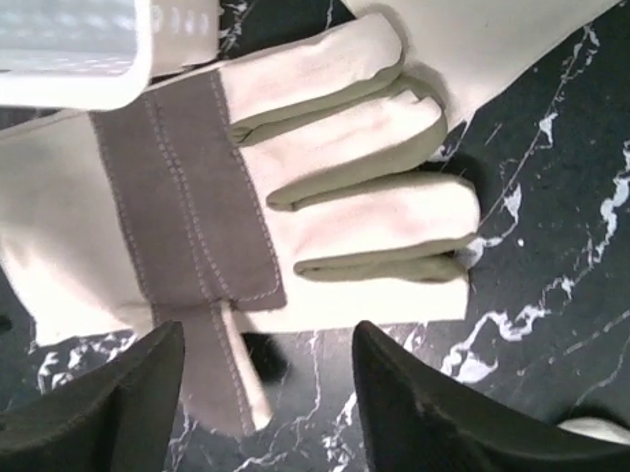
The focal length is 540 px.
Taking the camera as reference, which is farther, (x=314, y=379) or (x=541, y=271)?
(x=314, y=379)

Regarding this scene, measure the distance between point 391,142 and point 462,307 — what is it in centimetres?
8.2

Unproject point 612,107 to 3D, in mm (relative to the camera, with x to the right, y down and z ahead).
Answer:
(117, -51, 222)

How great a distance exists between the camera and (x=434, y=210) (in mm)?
236

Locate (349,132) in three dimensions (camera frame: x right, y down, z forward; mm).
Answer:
(15, -45, 236)

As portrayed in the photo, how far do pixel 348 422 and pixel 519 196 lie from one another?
0.149 m

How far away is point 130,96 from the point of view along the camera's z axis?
17.5 cm

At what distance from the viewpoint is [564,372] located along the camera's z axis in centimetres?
25.8

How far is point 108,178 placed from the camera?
0.877 ft

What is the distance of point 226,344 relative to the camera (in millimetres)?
269

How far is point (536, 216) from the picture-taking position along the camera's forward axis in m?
0.240

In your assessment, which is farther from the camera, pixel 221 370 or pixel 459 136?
pixel 221 370

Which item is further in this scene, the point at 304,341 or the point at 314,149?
the point at 304,341

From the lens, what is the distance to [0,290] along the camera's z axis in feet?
1.051

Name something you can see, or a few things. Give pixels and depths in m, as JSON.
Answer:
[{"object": "white slotted storage basket", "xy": [17, 10], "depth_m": 0.259}]

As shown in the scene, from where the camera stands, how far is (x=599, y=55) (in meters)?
0.217

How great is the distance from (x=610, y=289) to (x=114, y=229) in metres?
0.238

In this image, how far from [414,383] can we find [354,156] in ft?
0.509
